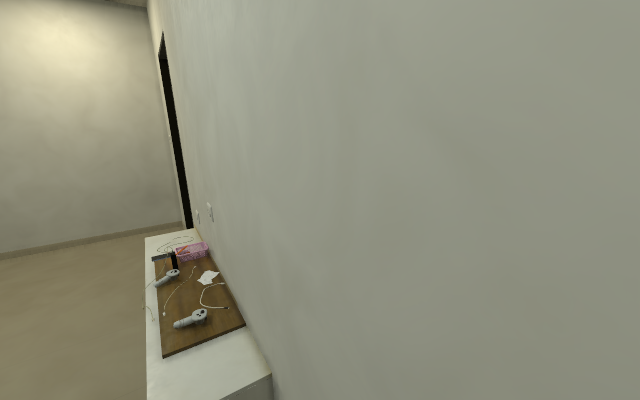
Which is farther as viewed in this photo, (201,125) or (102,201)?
(102,201)

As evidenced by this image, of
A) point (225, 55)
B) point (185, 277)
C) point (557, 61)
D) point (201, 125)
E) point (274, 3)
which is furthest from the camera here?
point (185, 277)

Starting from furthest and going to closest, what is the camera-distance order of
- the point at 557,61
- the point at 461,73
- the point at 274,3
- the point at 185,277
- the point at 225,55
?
the point at 185,277 → the point at 225,55 → the point at 274,3 → the point at 461,73 → the point at 557,61

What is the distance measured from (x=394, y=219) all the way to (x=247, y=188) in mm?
650

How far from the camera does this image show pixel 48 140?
3.000 metres

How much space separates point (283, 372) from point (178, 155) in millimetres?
2981

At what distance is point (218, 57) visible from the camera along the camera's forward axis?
3.142 feet

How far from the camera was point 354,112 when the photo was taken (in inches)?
15.63

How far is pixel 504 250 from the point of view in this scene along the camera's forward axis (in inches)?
9.91

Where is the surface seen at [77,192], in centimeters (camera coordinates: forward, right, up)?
(321.9, -283.5, 8.8)

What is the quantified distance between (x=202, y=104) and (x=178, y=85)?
2.745 feet

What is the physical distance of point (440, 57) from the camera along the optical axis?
0.274 m

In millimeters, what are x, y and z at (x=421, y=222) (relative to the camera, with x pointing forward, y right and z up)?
(327, 120, -27)

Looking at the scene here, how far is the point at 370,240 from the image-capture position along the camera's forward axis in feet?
1.354

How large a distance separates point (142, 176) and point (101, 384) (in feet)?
8.707

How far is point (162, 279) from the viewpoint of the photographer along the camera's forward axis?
1.592 metres

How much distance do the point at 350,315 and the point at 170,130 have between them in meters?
3.312

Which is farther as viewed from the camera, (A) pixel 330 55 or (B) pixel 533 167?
(A) pixel 330 55

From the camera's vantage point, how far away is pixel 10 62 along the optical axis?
2741 mm

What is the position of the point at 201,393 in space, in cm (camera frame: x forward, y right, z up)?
(95.4, -41.1, -67.0)

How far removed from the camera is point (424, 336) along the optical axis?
13.85 inches

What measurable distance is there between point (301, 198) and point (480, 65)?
405mm

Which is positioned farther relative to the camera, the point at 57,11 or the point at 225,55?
the point at 57,11
